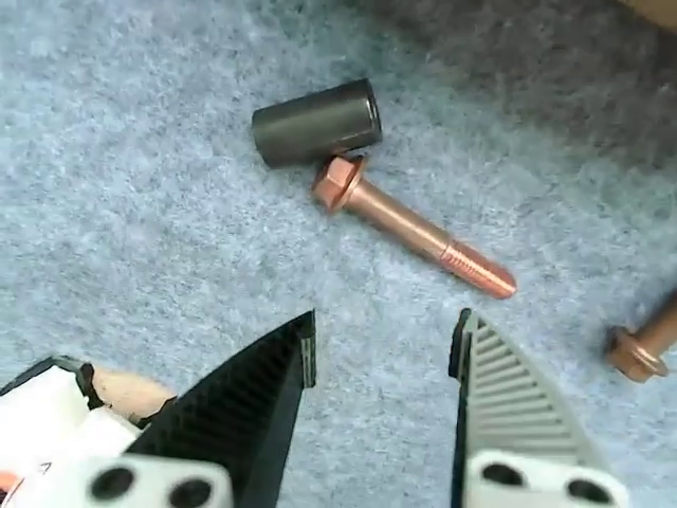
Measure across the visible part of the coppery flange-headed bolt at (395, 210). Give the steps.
Actual size ≈ 6.7 cm
Edges: (322, 171), (506, 269)
Apparent size = √((506 − 322)² + (269 − 171)²) = 208 px
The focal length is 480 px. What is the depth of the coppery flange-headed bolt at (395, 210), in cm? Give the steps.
Depth = focal length × actual size / apparent size = 480 × 6.7 / 208 = 15.5 cm
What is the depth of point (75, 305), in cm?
18.9
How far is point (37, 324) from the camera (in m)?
0.196
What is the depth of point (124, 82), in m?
0.139
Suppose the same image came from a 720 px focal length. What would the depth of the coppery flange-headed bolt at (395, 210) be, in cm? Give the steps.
Depth = focal length × actual size / apparent size = 720 × 6.7 / 208 = 23.2 cm
